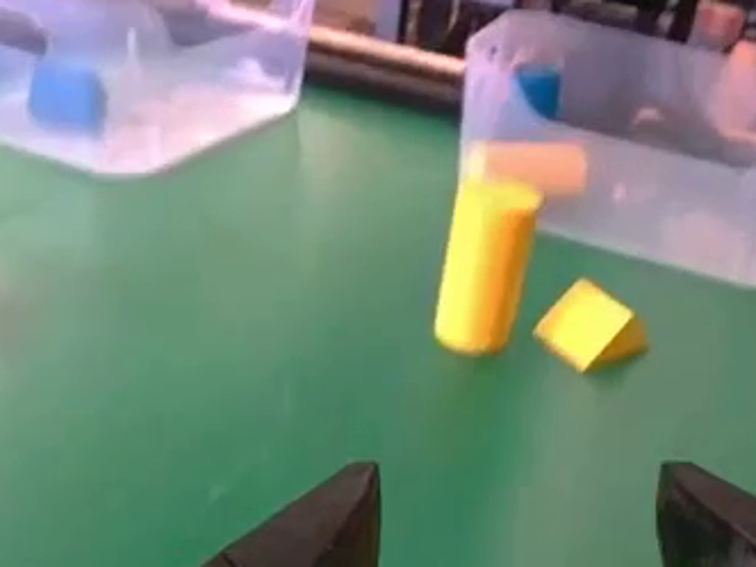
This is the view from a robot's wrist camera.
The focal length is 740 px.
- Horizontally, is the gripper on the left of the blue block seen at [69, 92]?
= no
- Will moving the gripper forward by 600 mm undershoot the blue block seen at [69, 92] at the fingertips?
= no
